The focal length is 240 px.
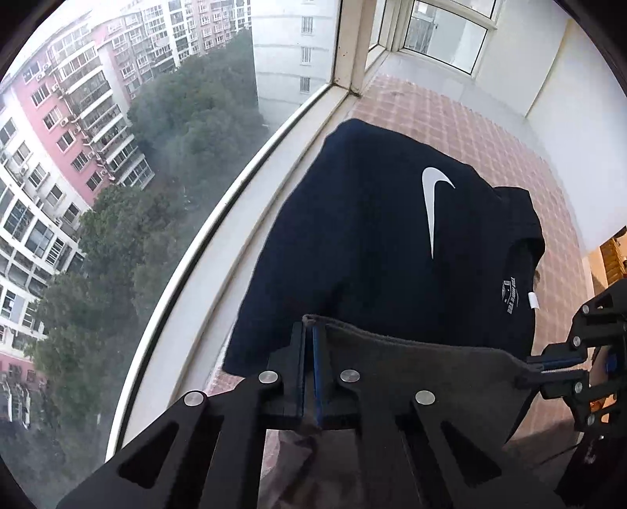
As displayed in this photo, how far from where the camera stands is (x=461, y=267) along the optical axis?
0.165 m

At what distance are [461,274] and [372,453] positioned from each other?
0.530ft

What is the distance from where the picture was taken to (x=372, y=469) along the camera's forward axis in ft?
0.133

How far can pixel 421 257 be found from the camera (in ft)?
0.537

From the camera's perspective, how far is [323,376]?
8.1cm

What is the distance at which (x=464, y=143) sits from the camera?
1.322ft

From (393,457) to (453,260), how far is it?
161 mm

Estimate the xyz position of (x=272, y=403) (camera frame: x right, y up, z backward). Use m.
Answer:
(-0.013, -0.045, -0.070)

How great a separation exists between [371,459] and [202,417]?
5.1 cm

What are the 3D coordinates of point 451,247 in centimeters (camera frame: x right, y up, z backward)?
(11.1, 1.4, -16.8)

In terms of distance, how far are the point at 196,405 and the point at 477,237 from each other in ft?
0.738

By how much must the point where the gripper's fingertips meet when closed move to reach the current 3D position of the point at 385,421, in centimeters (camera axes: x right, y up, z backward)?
(2.1, -1.0, 7.5)

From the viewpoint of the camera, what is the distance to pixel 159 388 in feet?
0.638

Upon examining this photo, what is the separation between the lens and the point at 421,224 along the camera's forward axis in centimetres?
17.0

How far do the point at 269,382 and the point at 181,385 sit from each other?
194mm

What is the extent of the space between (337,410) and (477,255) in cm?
17.7

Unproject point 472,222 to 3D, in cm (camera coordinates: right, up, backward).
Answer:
(14.4, 3.9, -17.8)

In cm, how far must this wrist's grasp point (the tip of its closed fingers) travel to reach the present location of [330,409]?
6.5

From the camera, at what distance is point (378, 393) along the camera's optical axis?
6.8cm

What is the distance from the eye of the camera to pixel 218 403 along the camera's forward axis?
0.219ft
